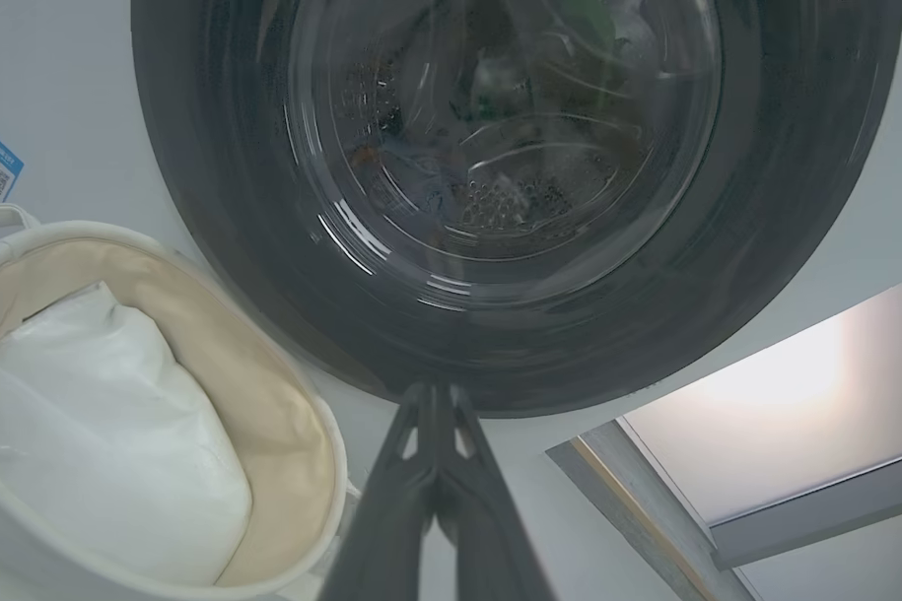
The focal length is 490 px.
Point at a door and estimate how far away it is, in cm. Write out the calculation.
Location: (214, 216)
Endpoints: (178, 208), (841, 208)
Size in the image = 841 - 178 = 663 px
Physical size ≈ 49.2 cm
Distance from the camera = focal length × physical size / size in the image = 490 × 49.2 / 663 = 36.4 cm
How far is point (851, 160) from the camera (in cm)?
30.7
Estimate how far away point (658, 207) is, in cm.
38.0
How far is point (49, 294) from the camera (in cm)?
40.6
